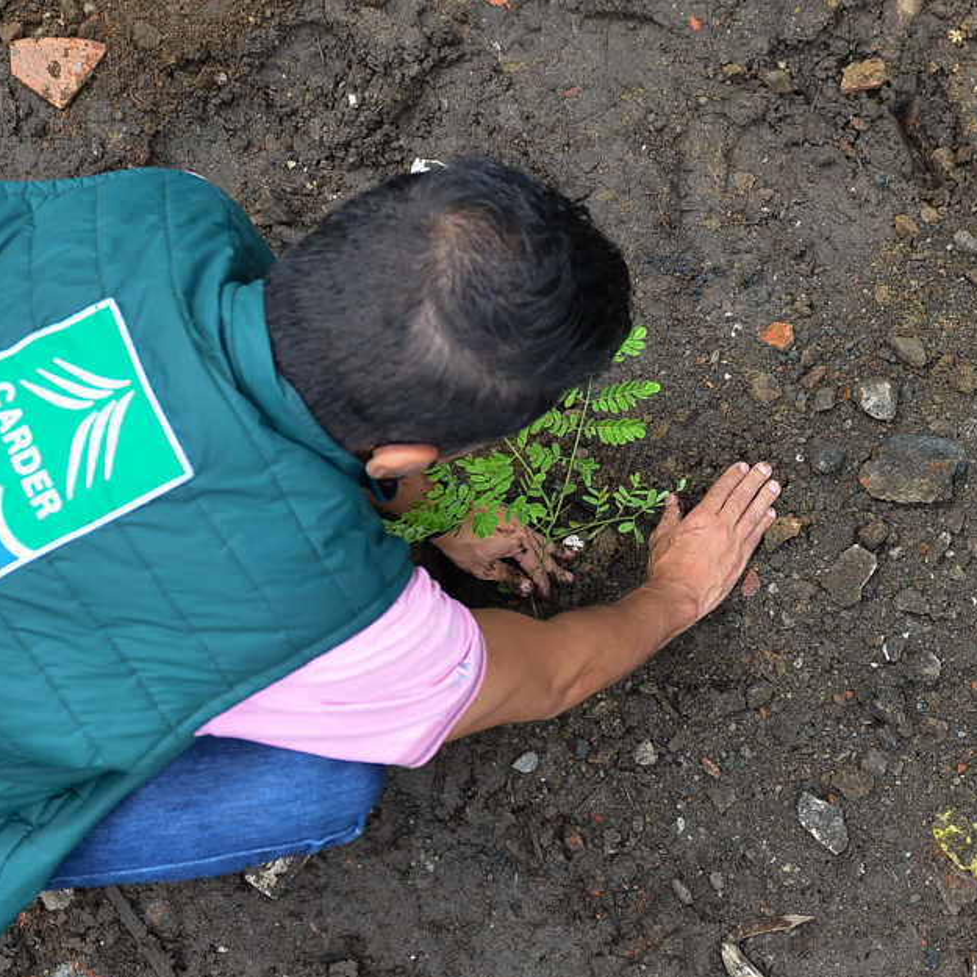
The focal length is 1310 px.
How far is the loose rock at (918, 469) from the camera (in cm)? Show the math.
Opposite edges: (860, 469), (964, 469)
True span ≈ 23.8 cm
Span in the image = 964 − 860 = 104 px
Distance = focal length × true span / span in the image = 1310 × 23.8 / 104 = 299.8 cm
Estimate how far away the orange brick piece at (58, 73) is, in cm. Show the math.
Opposite edges: (10, 53), (105, 53)
True span ≈ 23.7 cm
Span in the image = 105 − 10 = 95 px
Distance = focal length × true span / span in the image = 1310 × 23.7 / 95 = 326.8 cm
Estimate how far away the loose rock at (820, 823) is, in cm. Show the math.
Opposite edges: (799, 798), (847, 844)
True span ≈ 15.2 cm
Span in the image = √((847 − 799)² + (844 − 798)²) = 66 px
Distance = focal length × true span / span in the image = 1310 × 15.2 / 66 = 301.7 cm
